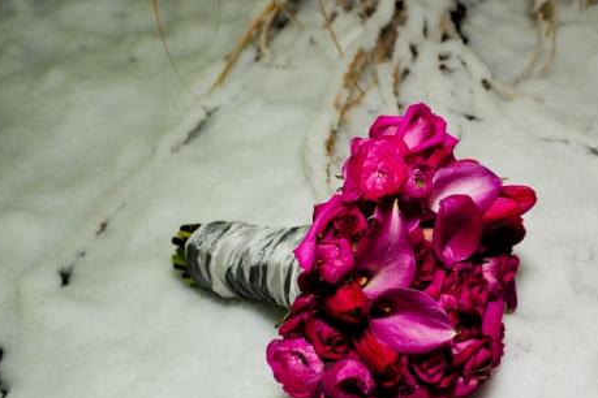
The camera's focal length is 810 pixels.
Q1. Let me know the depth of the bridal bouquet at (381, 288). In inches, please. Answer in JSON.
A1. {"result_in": 19.5}

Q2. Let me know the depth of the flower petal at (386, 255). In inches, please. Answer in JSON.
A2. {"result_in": 19.5}

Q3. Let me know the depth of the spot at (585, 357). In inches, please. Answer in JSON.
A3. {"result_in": 23.2}

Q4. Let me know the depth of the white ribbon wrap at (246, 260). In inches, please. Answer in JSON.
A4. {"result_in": 23.0}

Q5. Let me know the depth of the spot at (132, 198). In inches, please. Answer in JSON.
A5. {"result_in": 28.6}

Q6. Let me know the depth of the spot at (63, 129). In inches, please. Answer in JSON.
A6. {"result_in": 30.5}

